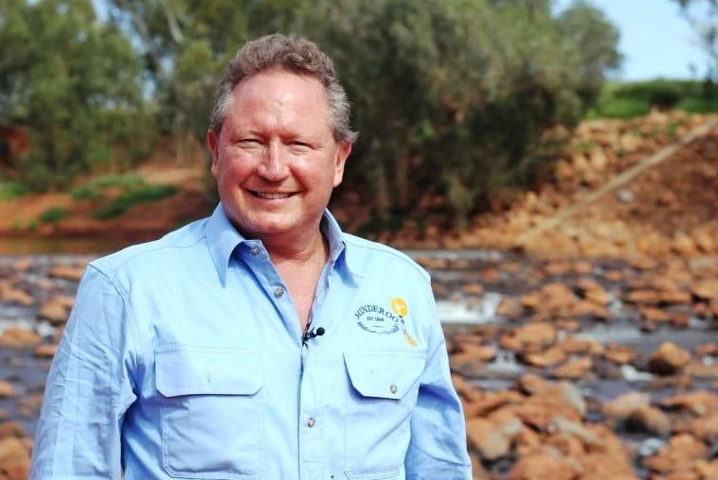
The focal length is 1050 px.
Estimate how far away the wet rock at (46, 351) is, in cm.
1123.4
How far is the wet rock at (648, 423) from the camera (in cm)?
831.2
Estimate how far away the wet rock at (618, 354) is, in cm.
1128.1
